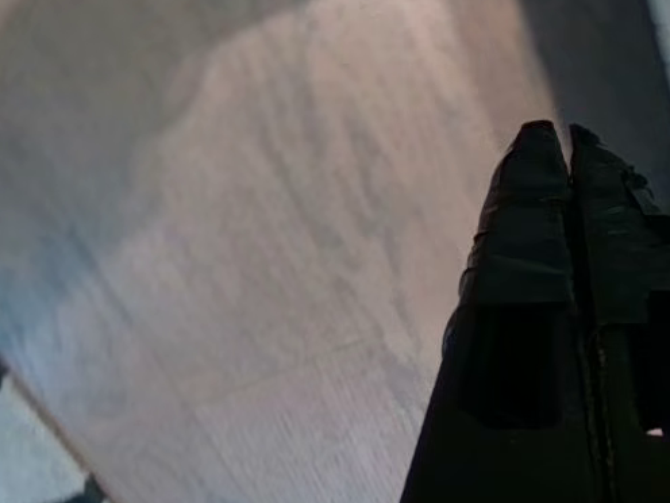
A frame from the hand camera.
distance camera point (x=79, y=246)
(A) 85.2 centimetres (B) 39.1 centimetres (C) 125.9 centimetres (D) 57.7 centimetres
D
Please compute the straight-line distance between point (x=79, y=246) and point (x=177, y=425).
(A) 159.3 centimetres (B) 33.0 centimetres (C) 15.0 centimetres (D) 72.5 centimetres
C
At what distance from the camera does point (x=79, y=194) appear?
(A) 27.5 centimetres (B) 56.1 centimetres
B
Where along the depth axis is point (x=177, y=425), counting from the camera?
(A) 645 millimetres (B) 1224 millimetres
A
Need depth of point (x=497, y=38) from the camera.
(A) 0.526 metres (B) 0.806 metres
A
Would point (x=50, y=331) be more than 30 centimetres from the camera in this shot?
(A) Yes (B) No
A
